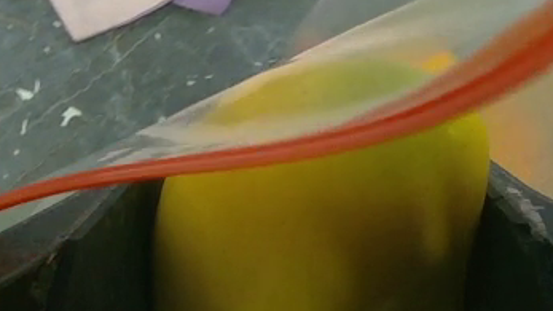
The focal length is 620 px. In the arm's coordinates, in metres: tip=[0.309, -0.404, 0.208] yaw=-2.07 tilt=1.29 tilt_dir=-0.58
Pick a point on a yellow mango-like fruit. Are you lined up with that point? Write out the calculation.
Yellow mango-like fruit: at (316, 291)
Where the gripper would land, going straight down: (307, 154)
Offset right in the picture ≈ -0.009 m
Offset up in the picture ≈ -0.033 m
Picture right, in the arm's axes = (cos(yaw), sin(yaw)) = (cos(-2.07), sin(-2.07)) = (-0.479, -0.878)
Picture up, in the arm's axes = (-sin(yaw), cos(yaw)) = (0.878, -0.479)
Move = offset right × picture right + offset up × picture up = -0.009 × (-0.479, -0.878) + (-0.033) × (0.878, -0.479) = (-0.025, 0.024) m
Goal = tip + move = (0.309, -0.404) + (-0.025, 0.024) = (0.284, -0.380) m
Distance to move = √((-0.025)² + 0.024²) = 0.035 m
Lined up (within 0.02 m)? 0.035 ≥ 0.02, so no
